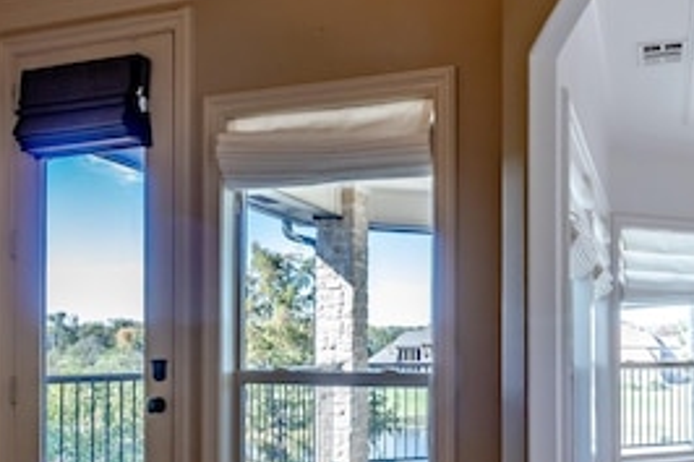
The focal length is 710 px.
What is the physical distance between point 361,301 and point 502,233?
673mm

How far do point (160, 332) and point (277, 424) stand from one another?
2.08ft

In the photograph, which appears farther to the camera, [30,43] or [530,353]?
[30,43]

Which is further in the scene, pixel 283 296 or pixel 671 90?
pixel 671 90

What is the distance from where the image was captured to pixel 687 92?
192 inches

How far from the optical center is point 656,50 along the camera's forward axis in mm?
4253

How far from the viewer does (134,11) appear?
3.29 m

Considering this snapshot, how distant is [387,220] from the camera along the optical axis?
292cm

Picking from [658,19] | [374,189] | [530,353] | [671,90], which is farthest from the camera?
[671,90]

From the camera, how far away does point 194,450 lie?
2849 mm

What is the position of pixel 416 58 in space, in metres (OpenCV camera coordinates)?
(0.26, -0.62, 2.81)

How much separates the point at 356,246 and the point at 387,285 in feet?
0.72

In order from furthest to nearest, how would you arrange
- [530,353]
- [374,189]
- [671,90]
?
1. [671,90]
2. [374,189]
3. [530,353]

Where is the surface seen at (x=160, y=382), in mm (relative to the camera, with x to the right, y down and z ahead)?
(-796, 655, 2960)

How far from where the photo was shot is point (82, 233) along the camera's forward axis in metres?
3.28

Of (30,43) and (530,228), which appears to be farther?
(30,43)

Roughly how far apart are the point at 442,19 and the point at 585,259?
2121mm

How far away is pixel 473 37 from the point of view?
2.75 metres

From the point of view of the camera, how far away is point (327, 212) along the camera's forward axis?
301 centimetres

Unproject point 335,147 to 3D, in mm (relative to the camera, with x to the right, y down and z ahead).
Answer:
(-48, -303, 2880)

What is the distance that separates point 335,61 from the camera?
115 inches

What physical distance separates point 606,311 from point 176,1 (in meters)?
3.91

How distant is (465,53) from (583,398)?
2455 millimetres
